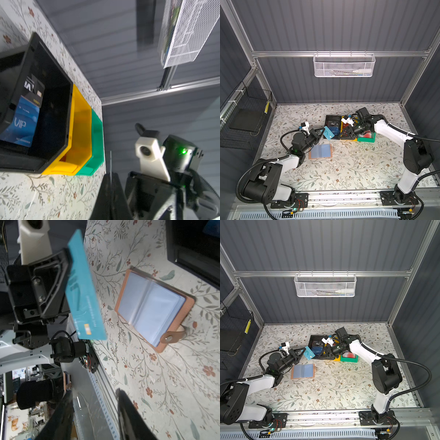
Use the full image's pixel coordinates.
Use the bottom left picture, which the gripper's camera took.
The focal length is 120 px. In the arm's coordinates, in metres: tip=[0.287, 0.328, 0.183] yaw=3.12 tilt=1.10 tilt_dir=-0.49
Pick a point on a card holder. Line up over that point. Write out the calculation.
Card holder: pixel (151, 306)
Spot straight below the gripper: (201, 362)
Offset right in the picture ≈ -0.078 m
Offset up in the picture ≈ 0.083 m
Picture right, in the arm's axes = (cos(yaw), sin(yaw)) = (cos(3.12), sin(3.12)) = (-1.000, 0.022)
Picture up, in the arm's axes = (-sin(yaw), cos(yaw)) = (-0.022, -1.000)
Move = offset right × picture right + offset up × picture up = -0.078 × (-1.000, 0.022) + 0.083 × (-0.022, -1.000) = (0.076, -0.085) m
Target = tip + move = (0.287, 0.328) + (0.076, -0.085) = (0.363, 0.243) m
Length of the move = √(0.076² + (-0.085)²) = 0.114 m
Lined up before the move (within 0.02 m)? 0.114 ≥ 0.02, so no
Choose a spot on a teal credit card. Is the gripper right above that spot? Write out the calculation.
Teal credit card: pixel (83, 292)
Spot straight below the gripper: (201, 362)
Offset right in the picture ≈ -0.026 m
Offset up in the picture ≈ 0.079 m
Picture right, in the arm's axes = (cos(yaw), sin(yaw)) = (cos(3.12), sin(3.12)) = (-1.000, 0.022)
Picture up, in the arm's axes = (-sin(yaw), cos(yaw)) = (-0.022, -1.000)
Move = offset right × picture right + offset up × picture up = -0.026 × (-1.000, 0.022) + 0.079 × (-0.022, -1.000) = (0.024, -0.080) m
Target = tip + move = (0.287, 0.328) + (0.024, -0.080) = (0.311, 0.248) m
Length of the move = √(0.024² + (-0.080)²) = 0.084 m
Lined up (within 0.02 m)? 0.084 ≥ 0.02, so no
